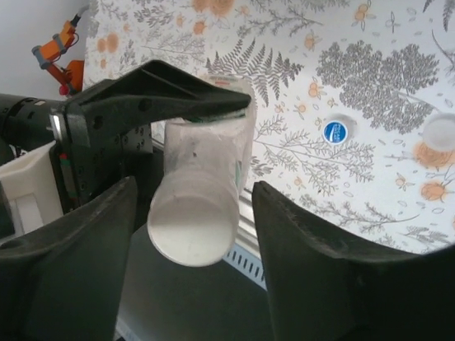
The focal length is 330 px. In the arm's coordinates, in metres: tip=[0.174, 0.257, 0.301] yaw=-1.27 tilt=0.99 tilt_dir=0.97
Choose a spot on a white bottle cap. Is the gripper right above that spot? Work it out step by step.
White bottle cap: pixel (441, 129)
Spot straight below the gripper: (374, 132)
Error right in the picture ~ 0.060 m
Error up in the picture ~ 0.008 m
Picture right, in the arm's axes = (cos(yaw), sin(yaw)) = (cos(-1.27), sin(-1.27)) = (0.296, -0.955)
Picture up, in the arm's axes = (-sin(yaw), cos(yaw)) = (0.955, 0.296)
Move = error right * picture right + error up * picture up = 0.060 * (0.296, -0.955) + 0.008 * (0.955, 0.296) = (0.025, -0.055) m
New position = tip + move = (0.174, 0.257) + (0.025, -0.055) = (0.199, 0.202) m
Length of the move = sqrt(0.025**2 + (-0.055)**2) = 0.060 m
Lined up (within 0.02 m)? 0.060 >= 0.02, so no
